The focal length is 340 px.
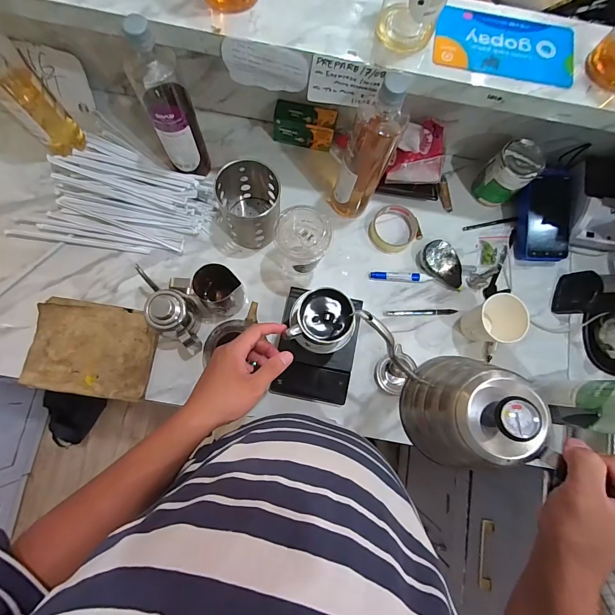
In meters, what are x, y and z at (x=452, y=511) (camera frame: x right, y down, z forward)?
(0.390, 0.555, 0.920)

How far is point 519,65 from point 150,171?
1.906 feet

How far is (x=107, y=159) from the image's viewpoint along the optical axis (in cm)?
63.3

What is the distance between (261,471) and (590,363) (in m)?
0.65

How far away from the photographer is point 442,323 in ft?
2.06

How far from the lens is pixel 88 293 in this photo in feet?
1.97

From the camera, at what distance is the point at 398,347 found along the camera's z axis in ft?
2.00

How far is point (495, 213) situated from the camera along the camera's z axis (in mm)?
692

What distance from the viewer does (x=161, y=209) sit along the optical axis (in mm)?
614

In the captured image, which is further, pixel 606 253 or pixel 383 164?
pixel 606 253

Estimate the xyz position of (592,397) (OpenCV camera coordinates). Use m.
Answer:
(0.368, 0.118, 0.451)

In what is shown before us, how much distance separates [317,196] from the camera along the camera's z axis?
0.67 m

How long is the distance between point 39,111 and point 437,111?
687mm

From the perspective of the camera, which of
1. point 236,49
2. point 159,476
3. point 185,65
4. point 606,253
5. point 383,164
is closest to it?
point 159,476

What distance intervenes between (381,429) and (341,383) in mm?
104

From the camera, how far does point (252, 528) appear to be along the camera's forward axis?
0.746ft

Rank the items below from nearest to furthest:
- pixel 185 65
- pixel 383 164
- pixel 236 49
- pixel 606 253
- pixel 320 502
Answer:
pixel 320 502 → pixel 236 49 → pixel 383 164 → pixel 185 65 → pixel 606 253

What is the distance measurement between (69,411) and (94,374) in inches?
30.63

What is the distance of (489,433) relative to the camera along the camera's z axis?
30.7cm

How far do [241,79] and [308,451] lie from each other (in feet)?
1.61

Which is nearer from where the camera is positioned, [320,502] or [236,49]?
[320,502]

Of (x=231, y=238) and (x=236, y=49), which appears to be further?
(x=231, y=238)

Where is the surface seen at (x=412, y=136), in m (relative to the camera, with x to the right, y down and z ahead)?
(0.181, -0.298, 0.612)
